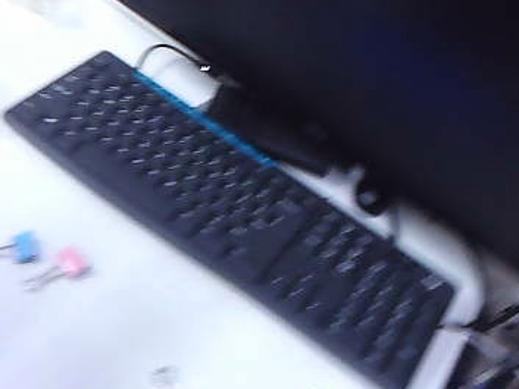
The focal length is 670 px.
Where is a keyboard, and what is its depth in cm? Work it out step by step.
Location: (147, 151)
Edge pixels: (49, 83), (428, 343)
Size in pixels = sqrt((428 - 49)^2 + (343 - 83)^2) = 460 px
Physical size: about 43.5 cm
Depth = focal length * physical size / size in pixels = 670 * 43.5 / 460 = 63.4 cm
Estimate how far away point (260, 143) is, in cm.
69.9
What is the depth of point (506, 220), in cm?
57.1
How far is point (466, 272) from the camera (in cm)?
68.9
